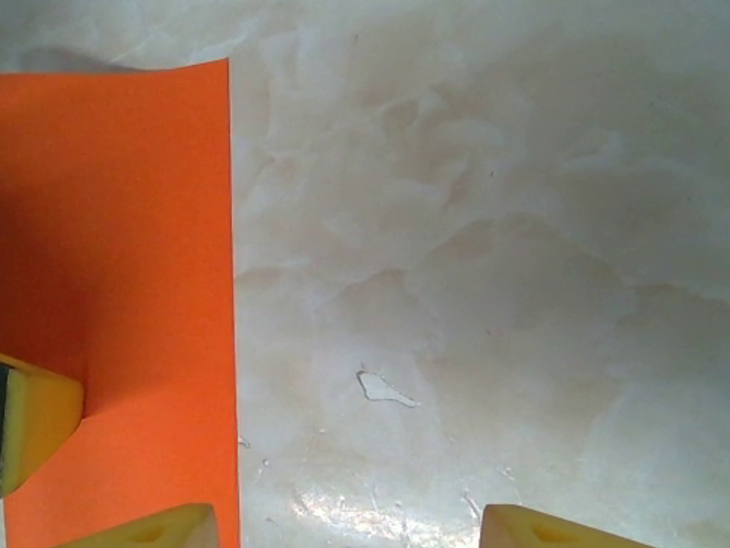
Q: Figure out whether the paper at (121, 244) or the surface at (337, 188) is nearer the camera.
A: The surface at (337, 188)
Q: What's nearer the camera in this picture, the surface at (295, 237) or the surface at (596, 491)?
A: The surface at (596, 491)
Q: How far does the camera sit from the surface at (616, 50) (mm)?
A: ~124 millimetres
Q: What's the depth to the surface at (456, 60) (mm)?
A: ~139 millimetres
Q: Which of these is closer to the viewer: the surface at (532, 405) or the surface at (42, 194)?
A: The surface at (532, 405)
